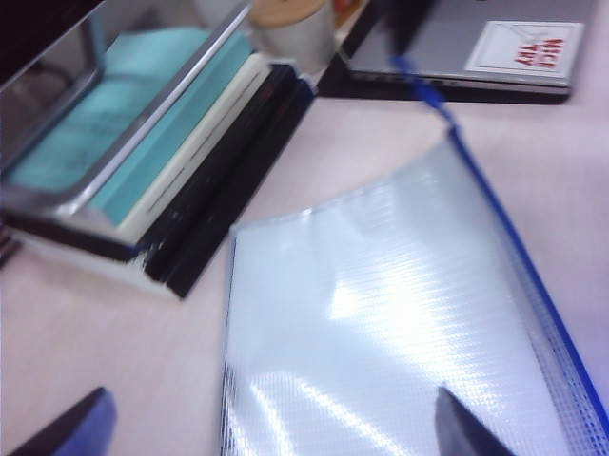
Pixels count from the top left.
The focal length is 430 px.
> please estimate depth for point 155,430
Measure in m. Roughly is fine. Leave out the unit.
0.31
> please estimate depth for point 356,170
Measure in m. Roughly is fine. Leave out the unit.
0.42
> please estimate depth for point 242,269
Measure in m. Roughly is fine. Leave out the unit.
0.38
> please estimate depth for point 59,365
Measure in m. Roughly is fine. Leave out the unit.
0.37
> please estimate depth for point 193,174
Measure in m. Roughly is fine. Leave out the unit.
0.40
